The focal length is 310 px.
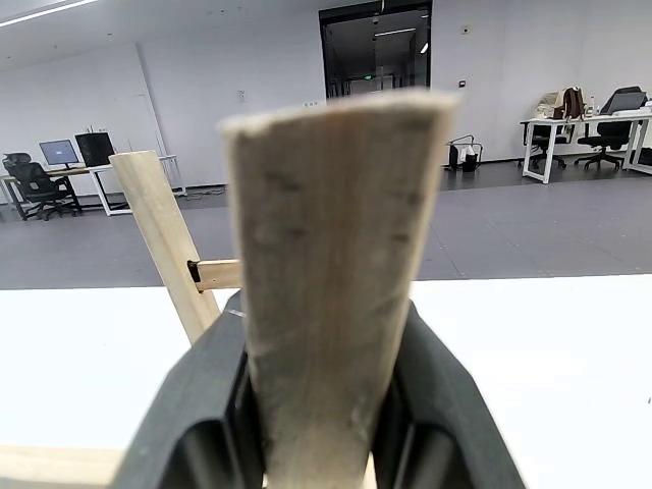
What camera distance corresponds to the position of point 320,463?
0.067 meters

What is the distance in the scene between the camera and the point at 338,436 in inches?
2.51

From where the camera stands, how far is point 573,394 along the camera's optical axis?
24.0 cm

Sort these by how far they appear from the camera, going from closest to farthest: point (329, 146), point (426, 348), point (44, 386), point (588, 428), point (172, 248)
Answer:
point (329, 146)
point (426, 348)
point (172, 248)
point (588, 428)
point (44, 386)

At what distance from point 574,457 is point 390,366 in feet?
0.752

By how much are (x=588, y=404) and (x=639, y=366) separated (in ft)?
0.242

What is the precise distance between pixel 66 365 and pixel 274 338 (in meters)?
0.401

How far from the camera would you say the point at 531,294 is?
359 millimetres

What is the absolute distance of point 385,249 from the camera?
0.165ft

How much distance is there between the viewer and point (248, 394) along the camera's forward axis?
59 millimetres

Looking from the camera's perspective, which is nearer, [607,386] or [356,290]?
[356,290]

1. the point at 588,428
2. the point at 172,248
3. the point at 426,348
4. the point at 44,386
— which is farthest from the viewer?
the point at 44,386

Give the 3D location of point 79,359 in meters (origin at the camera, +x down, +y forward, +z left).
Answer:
(0.108, 0.344, 0.272)

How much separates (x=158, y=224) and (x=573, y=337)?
1.179 ft

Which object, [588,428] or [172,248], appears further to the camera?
[588,428]

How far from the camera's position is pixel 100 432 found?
0.253 metres

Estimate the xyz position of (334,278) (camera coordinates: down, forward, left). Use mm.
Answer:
(3, 52, -2)

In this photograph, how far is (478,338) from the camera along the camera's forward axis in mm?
305

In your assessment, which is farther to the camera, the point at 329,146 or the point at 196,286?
the point at 196,286

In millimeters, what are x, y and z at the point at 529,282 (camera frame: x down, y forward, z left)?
(25, 381, -252)

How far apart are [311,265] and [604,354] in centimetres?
34.3

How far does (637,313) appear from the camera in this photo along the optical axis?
1.026ft
